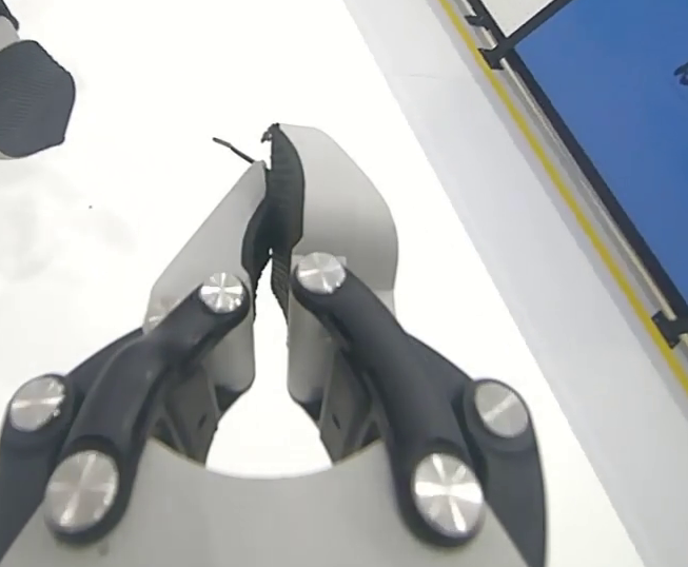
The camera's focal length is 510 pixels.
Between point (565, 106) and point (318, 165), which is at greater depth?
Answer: My answer is point (565, 106).
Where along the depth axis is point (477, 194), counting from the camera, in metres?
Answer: Close to 1.75 m.
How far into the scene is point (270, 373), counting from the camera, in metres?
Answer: Depth: 0.34 m.
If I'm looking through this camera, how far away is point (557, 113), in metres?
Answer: Looks like 2.13 m.
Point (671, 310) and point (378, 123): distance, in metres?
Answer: Roughly 2.03 m.
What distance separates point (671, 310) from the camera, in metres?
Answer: Point (671, 310) sits about 2.11 m away.
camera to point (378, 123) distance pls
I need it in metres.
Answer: 0.51 m from the camera.
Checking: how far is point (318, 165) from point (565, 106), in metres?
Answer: Close to 2.34 m.
